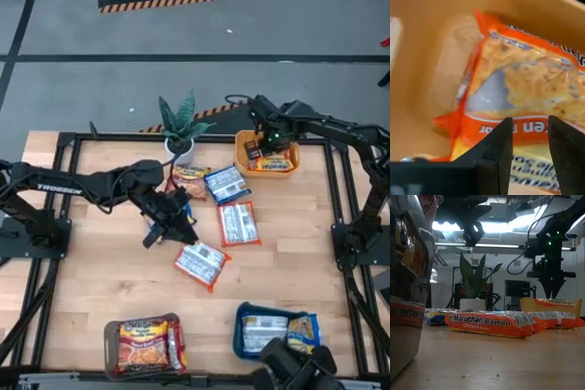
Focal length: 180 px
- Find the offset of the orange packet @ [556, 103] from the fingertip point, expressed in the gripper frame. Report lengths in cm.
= right: 2.0 / up: 0.8 / forward: 2.1
